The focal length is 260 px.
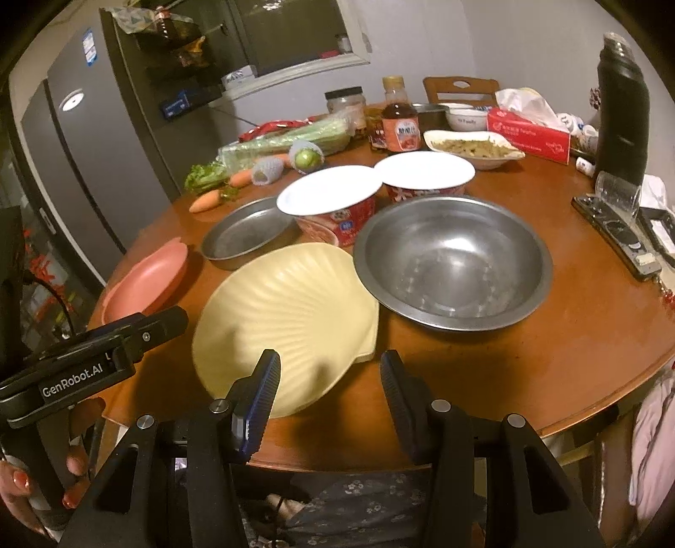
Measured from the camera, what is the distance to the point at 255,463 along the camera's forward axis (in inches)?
5.19

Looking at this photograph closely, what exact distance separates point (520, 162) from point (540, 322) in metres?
0.351

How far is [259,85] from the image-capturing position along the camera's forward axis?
3.466 feet

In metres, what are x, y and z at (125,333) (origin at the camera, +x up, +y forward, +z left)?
(-0.023, 0.101, 0.107)

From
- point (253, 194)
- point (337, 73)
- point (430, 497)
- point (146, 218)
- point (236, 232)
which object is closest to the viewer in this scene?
point (430, 497)

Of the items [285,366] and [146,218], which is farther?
[146,218]

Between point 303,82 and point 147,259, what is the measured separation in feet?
4.275

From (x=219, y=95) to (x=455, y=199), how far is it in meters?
1.363

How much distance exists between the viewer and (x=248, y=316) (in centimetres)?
21.1

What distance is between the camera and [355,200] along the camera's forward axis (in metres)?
0.212

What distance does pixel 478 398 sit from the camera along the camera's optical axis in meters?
0.130

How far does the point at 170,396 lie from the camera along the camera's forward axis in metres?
0.177

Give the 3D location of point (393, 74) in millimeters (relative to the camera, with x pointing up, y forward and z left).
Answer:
(1149, 1019, -323)

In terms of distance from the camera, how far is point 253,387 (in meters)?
0.085

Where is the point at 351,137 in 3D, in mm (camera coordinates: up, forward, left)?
(313, 474, -38)

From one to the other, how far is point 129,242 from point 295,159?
111.0 centimetres

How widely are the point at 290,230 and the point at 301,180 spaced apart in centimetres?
6.4

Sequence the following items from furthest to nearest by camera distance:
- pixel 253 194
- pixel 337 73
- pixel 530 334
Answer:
1. pixel 337 73
2. pixel 253 194
3. pixel 530 334

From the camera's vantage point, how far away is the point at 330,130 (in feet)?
1.451

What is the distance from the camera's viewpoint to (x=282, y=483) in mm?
280

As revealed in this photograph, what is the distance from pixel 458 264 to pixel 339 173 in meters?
0.166

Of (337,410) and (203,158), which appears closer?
(337,410)

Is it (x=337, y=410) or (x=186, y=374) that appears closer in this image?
(x=337, y=410)
